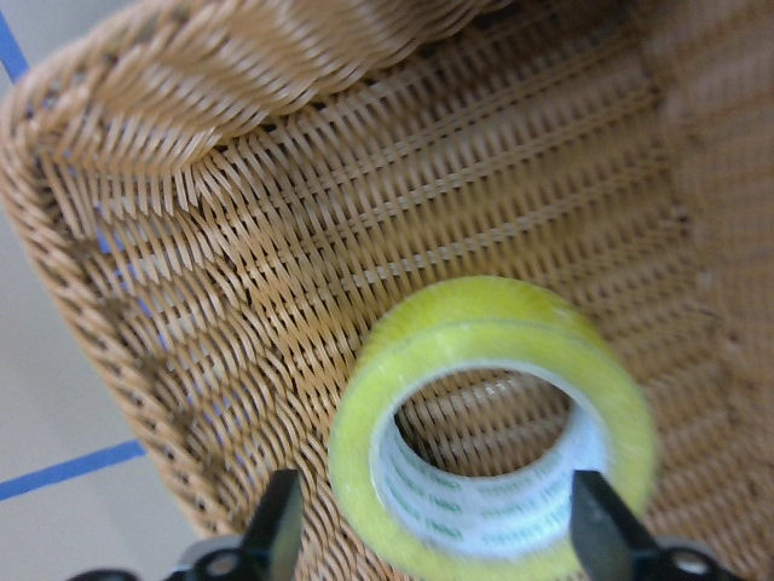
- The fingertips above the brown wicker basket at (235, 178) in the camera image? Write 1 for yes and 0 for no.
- 0.
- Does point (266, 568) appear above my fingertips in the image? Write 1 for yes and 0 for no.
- 0.
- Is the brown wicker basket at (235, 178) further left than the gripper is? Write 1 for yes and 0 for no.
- 1
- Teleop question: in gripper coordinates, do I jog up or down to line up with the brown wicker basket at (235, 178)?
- You'd move up.
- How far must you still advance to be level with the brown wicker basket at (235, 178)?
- 7.5 centimeters in the pointing direction.
